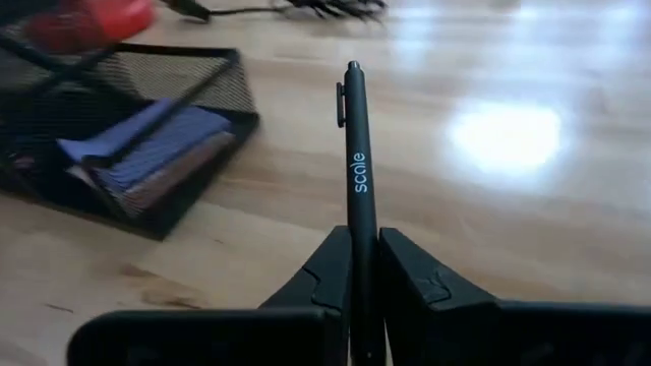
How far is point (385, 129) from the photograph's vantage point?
0.209 metres

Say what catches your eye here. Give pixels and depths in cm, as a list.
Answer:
- black pen (355, 174): 11.2 cm

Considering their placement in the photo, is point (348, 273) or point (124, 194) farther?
point (124, 194)

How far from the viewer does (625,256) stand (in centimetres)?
13.1

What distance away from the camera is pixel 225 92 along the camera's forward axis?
0.193m

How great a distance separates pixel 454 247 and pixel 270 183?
102mm

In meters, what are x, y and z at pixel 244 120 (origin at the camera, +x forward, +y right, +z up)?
(0.217, -0.057, 0.042)

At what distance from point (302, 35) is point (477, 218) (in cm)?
27.4

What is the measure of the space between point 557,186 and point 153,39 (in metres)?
0.434

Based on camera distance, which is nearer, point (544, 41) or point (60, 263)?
point (60, 263)

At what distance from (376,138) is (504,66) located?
0.424ft

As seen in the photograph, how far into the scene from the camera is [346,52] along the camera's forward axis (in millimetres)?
300

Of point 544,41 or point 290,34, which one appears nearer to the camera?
point 544,41

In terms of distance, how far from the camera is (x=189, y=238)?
16.4cm

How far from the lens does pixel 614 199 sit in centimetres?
15.2

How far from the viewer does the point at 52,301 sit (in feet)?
0.481

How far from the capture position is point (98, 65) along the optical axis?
0.225 m

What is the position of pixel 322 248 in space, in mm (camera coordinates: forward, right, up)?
(86, -2, -17)
